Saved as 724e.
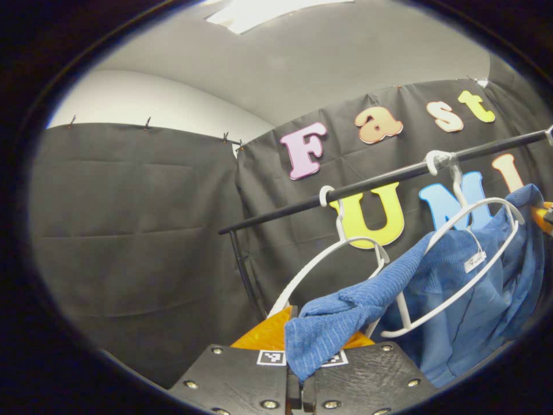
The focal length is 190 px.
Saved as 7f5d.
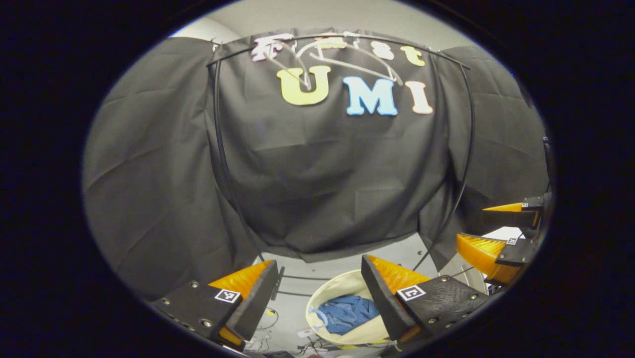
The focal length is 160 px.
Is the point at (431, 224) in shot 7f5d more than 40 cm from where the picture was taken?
Yes
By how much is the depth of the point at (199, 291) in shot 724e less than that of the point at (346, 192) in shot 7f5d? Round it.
23 cm
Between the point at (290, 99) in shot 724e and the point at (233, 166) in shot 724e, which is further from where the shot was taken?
The point at (290, 99) in shot 724e
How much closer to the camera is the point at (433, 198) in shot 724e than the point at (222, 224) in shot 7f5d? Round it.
27 cm
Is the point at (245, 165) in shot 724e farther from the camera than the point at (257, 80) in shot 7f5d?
Yes
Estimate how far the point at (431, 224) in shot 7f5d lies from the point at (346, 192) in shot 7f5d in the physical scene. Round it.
Around 67 cm
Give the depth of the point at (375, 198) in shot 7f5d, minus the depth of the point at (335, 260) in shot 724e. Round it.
17 cm
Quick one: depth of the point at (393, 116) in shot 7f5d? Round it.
Around 82 cm
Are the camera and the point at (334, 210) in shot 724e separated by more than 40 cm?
Yes
